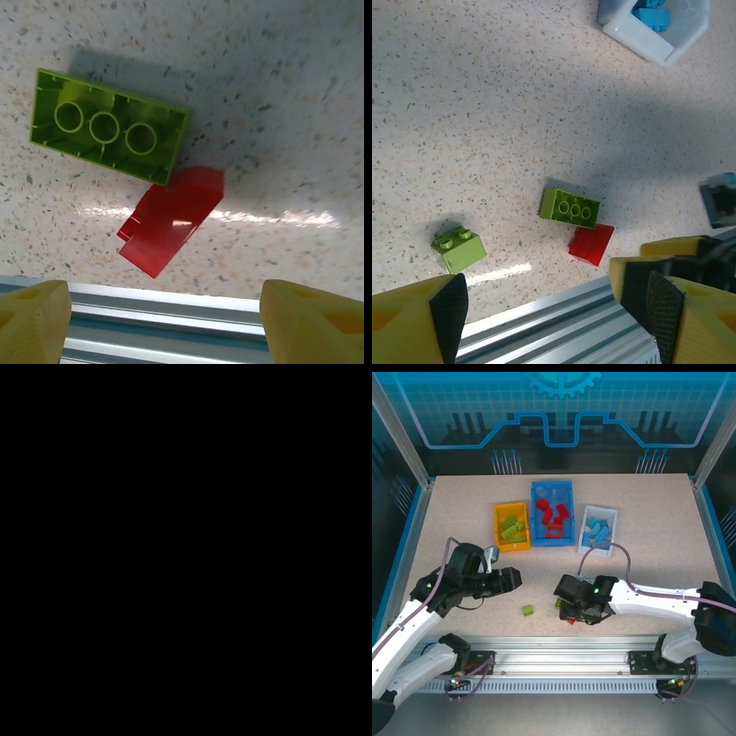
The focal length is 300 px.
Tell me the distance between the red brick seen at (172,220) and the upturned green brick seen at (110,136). 4 cm
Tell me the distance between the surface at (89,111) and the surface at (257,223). 9 cm
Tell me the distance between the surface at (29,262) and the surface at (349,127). 18 cm
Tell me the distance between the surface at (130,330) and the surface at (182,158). 12 cm
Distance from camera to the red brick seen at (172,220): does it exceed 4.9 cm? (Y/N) Y
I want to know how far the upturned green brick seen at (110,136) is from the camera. 12 cm
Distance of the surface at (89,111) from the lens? 12 cm
